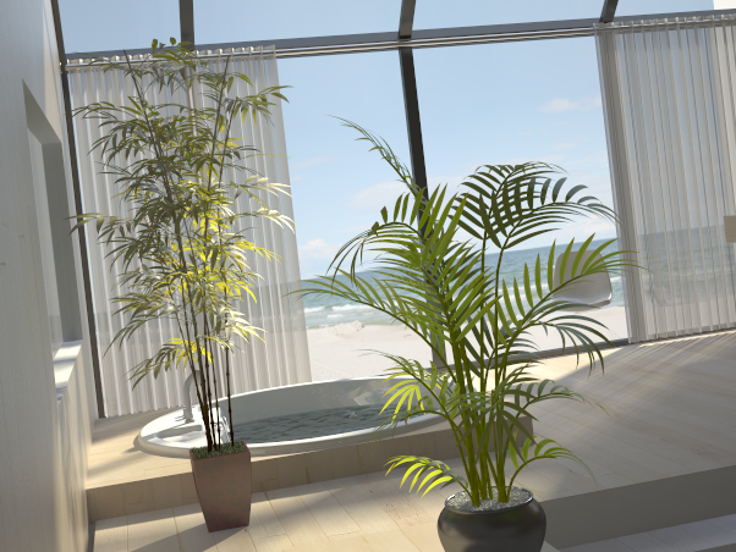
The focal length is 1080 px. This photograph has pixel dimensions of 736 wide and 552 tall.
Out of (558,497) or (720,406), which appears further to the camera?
(720,406)

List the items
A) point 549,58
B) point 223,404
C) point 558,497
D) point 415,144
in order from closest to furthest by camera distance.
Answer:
point 558,497 → point 223,404 → point 415,144 → point 549,58

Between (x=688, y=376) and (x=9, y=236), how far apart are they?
167 inches

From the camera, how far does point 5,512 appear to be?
1.81m

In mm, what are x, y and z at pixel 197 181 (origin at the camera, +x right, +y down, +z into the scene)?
(-988, -552, 6290)

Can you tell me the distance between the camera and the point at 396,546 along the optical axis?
136 inches

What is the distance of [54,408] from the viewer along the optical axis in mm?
3075

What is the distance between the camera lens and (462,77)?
17064 millimetres

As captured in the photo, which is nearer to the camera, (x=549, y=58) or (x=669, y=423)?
(x=669, y=423)

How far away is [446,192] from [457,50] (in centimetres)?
227

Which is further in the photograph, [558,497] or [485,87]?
[485,87]

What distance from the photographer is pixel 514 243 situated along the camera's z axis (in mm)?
2945

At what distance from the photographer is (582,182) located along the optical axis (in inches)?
674

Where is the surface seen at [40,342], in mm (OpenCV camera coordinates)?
(-848, 171, 2854)

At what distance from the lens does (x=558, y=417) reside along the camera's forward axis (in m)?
5.11

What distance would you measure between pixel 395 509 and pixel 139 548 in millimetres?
885

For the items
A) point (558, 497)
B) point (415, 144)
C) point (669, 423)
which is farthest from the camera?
point (415, 144)

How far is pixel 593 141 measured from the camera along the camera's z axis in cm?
1705

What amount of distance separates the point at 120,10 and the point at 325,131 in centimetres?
359

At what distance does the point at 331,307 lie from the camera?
17078 mm

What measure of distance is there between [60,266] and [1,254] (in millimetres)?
2897

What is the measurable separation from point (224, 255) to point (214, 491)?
33.1 inches

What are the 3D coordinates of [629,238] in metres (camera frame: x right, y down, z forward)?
(1.69, -0.24, 6.97)
